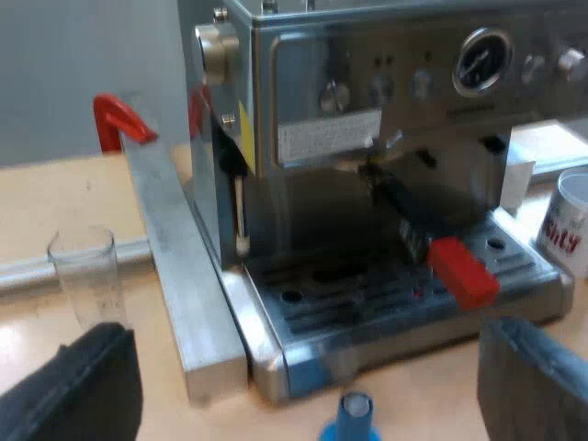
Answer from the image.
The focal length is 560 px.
Of the two, the white mug at (x=572, y=225) and the blue tamper at (x=355, y=418), the farther is the white mug.
The range from the camera to the espresso machine at (x=385, y=101) is 350 mm.
The camera sees the aluminium bar at (x=175, y=258) at a depth of 551 mm.
In this image, the depth of the red clamp at (x=118, y=120) is roughly 759 mm.
Looking through the camera, the spot at pixel (x=254, y=310) is about 491 mm away.
Between the aluminium bar at (x=175, y=258) and the red clamp at (x=118, y=120), the distance is 300 mm.
In the comparison between the spot at pixel (x=343, y=213) and the spot at pixel (x=271, y=141), the closer to the camera is the spot at pixel (x=271, y=141).
